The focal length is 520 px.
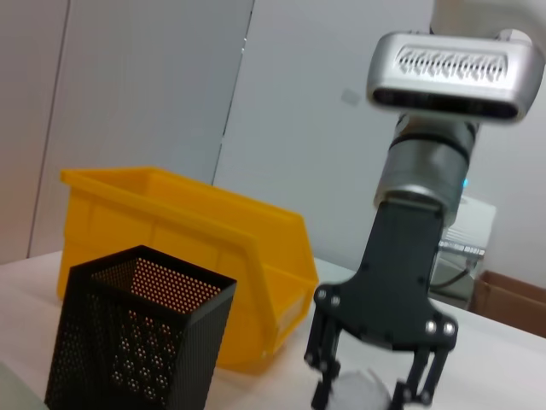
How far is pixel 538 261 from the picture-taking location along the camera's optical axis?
1599mm

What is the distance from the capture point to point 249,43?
87.8cm

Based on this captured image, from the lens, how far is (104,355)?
27.6cm

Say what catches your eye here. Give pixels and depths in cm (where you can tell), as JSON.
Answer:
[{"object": "trash can", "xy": [188, 231], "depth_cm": 41.7}, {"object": "cardboard box", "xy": [512, 302], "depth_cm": 201.6}, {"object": "paper ball", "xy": [363, 387]}, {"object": "pen holder", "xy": [137, 334], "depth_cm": 26.9}]

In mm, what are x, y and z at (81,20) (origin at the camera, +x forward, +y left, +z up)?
(530, 187, 188)

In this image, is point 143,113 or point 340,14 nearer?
point 143,113

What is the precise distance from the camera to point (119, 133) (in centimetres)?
63.8

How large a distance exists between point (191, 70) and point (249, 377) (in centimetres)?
47.0

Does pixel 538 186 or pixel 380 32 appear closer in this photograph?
pixel 380 32

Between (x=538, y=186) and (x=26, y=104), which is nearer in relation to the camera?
(x=26, y=104)

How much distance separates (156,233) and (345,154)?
1.618 ft

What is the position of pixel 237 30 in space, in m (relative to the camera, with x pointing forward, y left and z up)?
(0.843, 0.048, 0.286)

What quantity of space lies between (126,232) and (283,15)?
0.556 metres

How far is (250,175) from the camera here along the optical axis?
906mm

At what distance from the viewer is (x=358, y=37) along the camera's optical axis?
0.828 meters

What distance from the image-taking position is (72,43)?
52.7 cm

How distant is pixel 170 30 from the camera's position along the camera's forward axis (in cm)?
67.3

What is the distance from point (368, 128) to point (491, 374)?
0.419m
